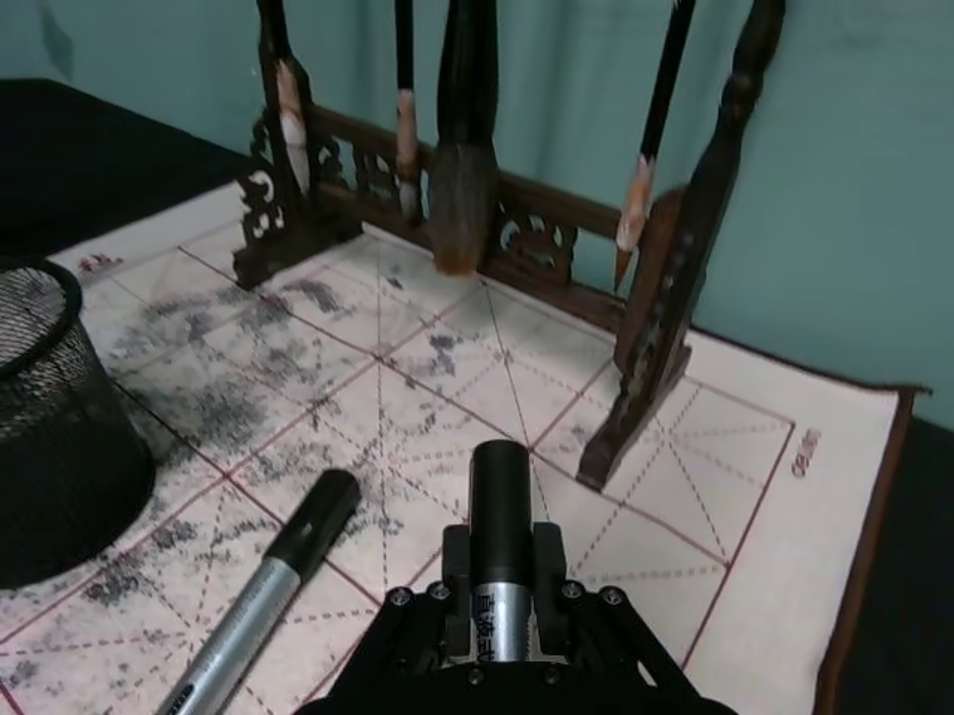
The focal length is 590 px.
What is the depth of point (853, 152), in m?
0.27
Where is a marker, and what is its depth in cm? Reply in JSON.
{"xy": [303, 542], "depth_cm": 22.4}
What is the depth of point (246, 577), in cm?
22.9
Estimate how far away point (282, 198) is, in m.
0.36
